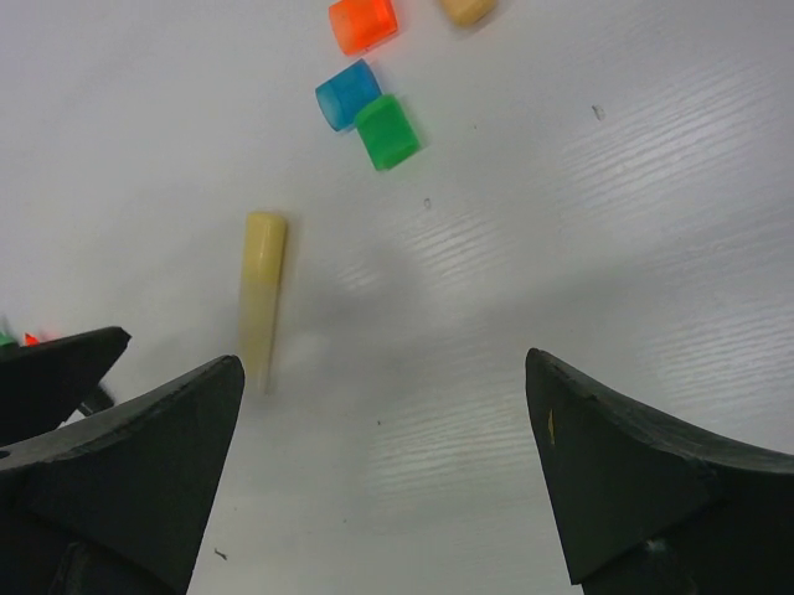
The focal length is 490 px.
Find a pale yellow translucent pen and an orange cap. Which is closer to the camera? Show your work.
Pale yellow translucent pen: pixel (266, 228), depth ≈ 28.3 cm
Orange cap: pixel (362, 24), depth ≈ 25.2 cm
Depths: 25.2 < 28.3
Closer to the camera: orange cap
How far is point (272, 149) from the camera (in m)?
0.294
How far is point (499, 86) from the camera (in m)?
0.241
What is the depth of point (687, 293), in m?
0.221
